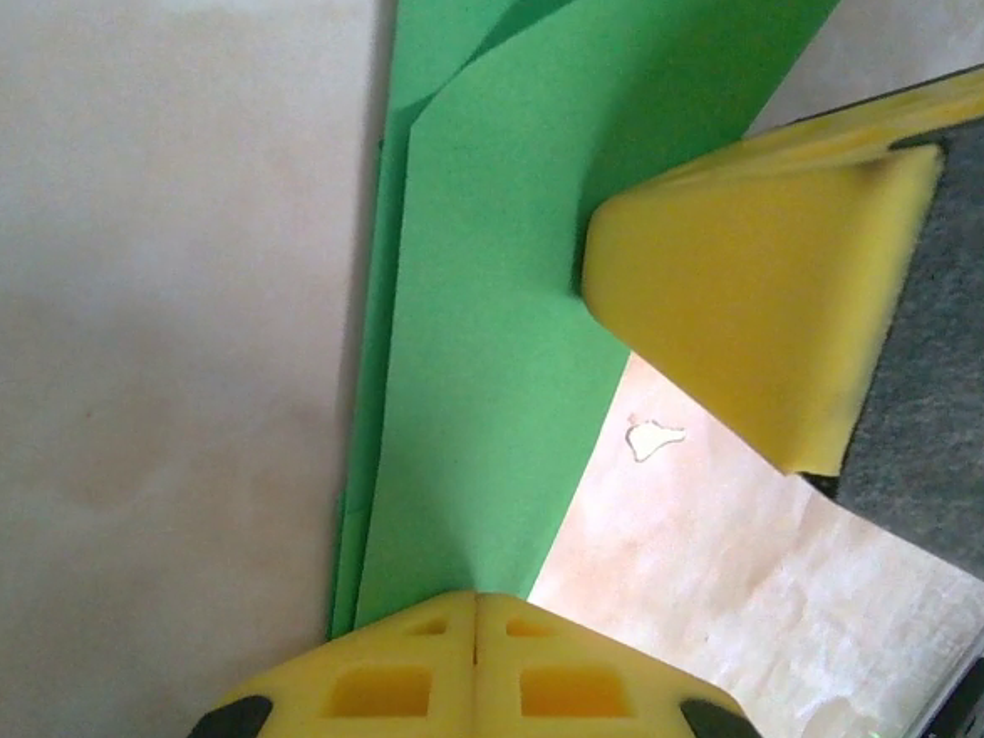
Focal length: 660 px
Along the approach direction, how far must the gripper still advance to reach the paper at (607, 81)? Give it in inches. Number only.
0.8
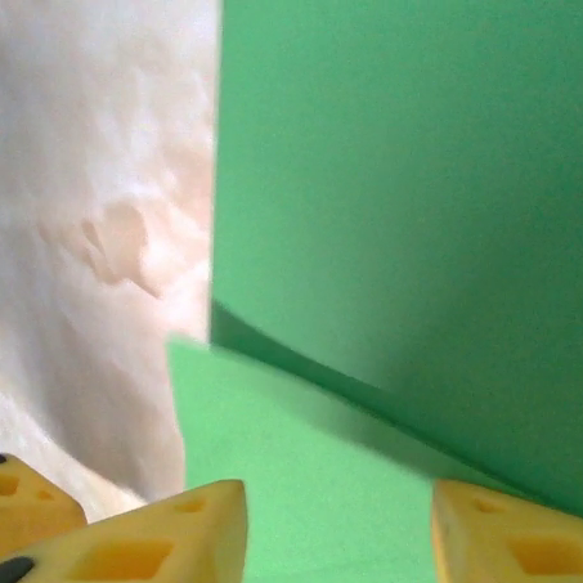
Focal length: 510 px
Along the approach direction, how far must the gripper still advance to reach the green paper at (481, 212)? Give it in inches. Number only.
0.4
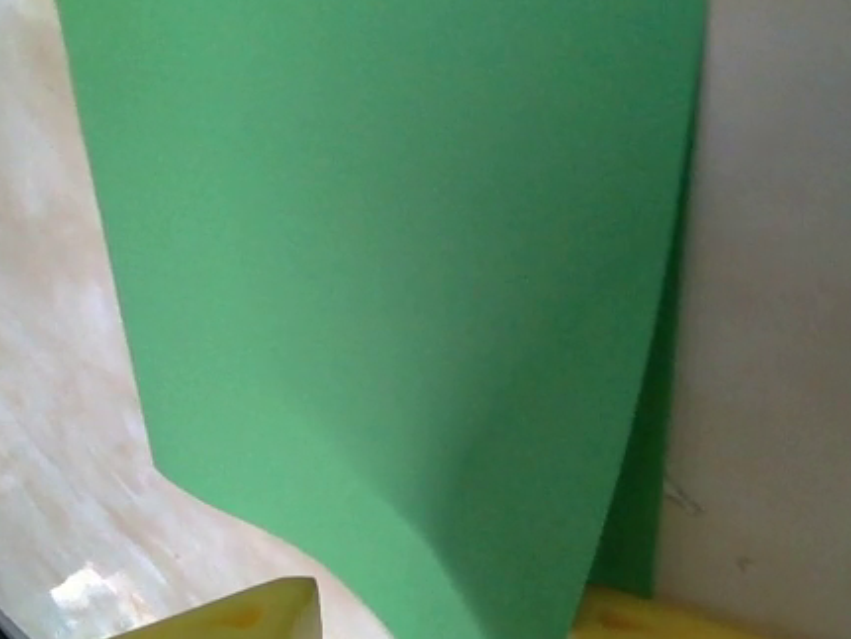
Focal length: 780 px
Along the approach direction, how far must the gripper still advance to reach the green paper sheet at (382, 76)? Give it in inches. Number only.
0.6
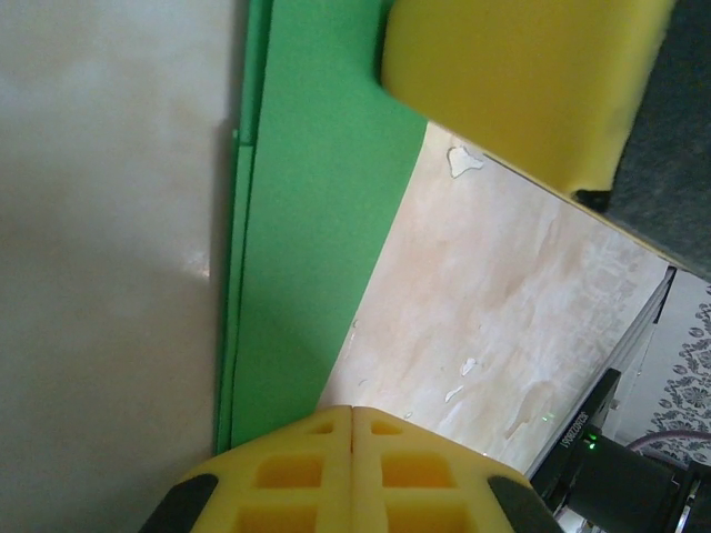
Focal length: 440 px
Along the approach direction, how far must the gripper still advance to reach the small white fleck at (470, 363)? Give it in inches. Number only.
1.9
